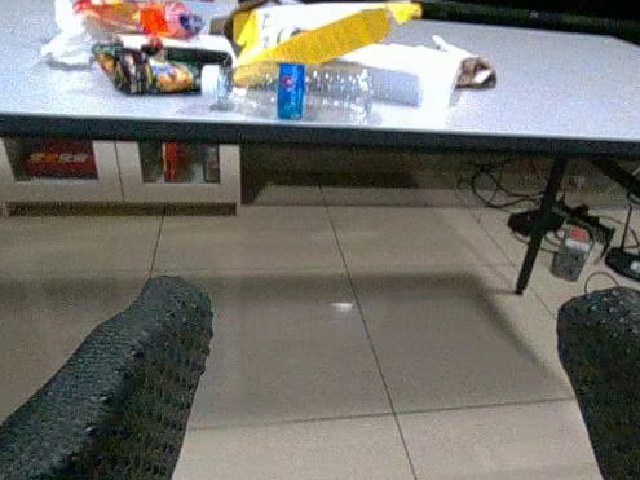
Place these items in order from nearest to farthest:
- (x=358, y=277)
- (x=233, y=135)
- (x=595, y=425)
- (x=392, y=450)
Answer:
(x=595, y=425) → (x=233, y=135) → (x=392, y=450) → (x=358, y=277)

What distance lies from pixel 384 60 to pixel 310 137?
14.3 centimetres

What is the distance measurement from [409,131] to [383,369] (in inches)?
29.88

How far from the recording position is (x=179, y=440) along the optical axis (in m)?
0.09

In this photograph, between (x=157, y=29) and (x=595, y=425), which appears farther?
(x=157, y=29)

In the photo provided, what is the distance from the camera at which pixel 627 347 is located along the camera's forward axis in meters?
0.08

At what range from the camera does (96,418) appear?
0.06 m

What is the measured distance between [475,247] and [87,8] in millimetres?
1281

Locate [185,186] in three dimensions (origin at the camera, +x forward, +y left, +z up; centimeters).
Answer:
(158.2, 39.6, 15.5)

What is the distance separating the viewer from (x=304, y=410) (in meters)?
1.04

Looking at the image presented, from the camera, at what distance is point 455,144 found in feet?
1.69

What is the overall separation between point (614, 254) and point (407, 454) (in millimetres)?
1044

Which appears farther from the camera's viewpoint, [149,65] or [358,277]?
[358,277]

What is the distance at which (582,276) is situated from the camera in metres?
1.50

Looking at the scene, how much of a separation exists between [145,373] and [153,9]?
56.1cm

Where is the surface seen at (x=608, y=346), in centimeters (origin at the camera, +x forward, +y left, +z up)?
(8.3, -4.7, -1.7)

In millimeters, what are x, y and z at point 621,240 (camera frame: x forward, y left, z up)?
(1698, -1006, 0)

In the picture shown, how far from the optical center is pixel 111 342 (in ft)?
0.24

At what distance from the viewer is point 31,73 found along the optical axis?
545 mm

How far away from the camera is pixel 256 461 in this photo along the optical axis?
3.088ft

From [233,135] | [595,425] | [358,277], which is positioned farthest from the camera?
[358,277]

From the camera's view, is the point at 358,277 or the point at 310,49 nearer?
the point at 310,49

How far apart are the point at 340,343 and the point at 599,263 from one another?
0.91m
